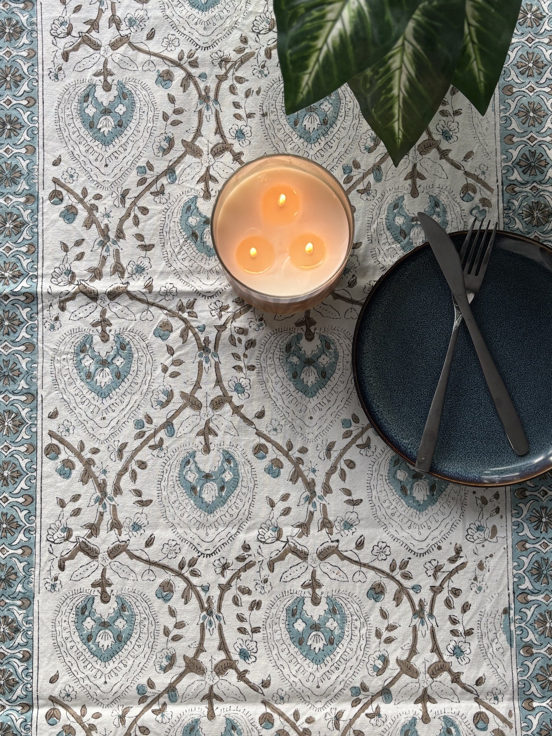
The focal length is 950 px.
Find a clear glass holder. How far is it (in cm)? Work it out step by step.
Position in the image: (275, 299)
Edges: (281, 154), (285, 313)
Apparent size = sqrt((285 - 281)**2 + (313 - 154)**2) = 159 px
True size ~ 12.3 cm
Depth = focal length * true size / apparent size = 950 * 12.3 / 159 = 73.5 cm
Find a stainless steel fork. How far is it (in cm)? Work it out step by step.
Position in the image: (473, 285)
Edges: (420, 469), (482, 221)
Apparent size = sqrt((482 - 420)**2 + (469 - 221)**2) = 256 px
True size ~ 20.3 cm
Depth = focal length * true size / apparent size = 950 * 20.3 / 256 = 75.3 cm
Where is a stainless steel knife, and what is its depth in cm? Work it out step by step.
Position in the image: (478, 340)
Edges: (420, 212), (524, 453)
Apparent size = sqrt((524 - 420)**2 + (453 - 212)**2) = 262 px
True size ~ 20.9 cm
Depth = focal length * true size / apparent size = 950 * 20.9 / 262 = 75.8 cm
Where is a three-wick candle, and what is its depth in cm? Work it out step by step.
Position in the image: (282, 232)
Edges: (277, 154), (288, 312)
Apparent size = sqrt((288 - 277)**2 + (312 - 154)**2) = 158 px
True size ~ 12.2 cm
Depth = focal length * true size / apparent size = 950 * 12.2 / 158 = 73.4 cm
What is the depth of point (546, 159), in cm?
79.2
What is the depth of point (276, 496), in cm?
77.1
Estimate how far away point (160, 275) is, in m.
0.785
